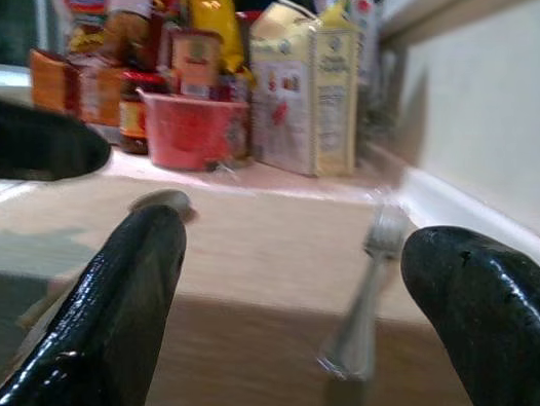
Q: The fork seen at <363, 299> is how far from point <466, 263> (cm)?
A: 13.6
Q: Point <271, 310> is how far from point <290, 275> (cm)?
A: 3.8
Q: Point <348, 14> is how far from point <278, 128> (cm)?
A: 16.4
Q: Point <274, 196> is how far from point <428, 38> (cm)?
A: 26.9
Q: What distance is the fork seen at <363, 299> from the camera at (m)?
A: 0.209
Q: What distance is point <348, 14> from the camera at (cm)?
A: 50.2
